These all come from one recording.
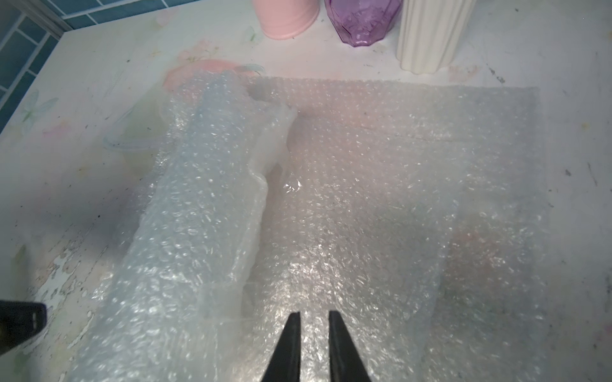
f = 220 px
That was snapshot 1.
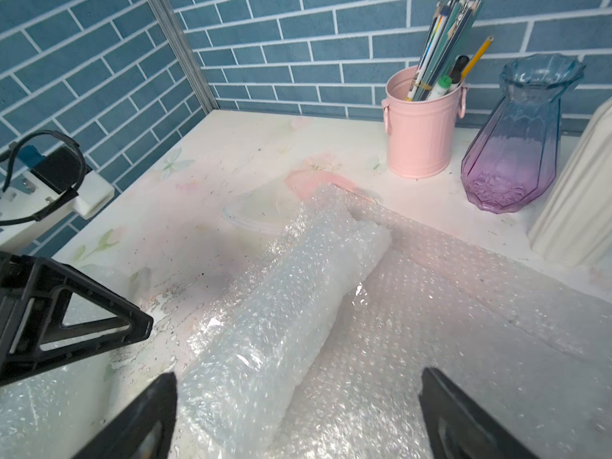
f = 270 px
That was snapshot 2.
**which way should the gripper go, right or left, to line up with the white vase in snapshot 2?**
right

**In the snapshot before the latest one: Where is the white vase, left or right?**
right

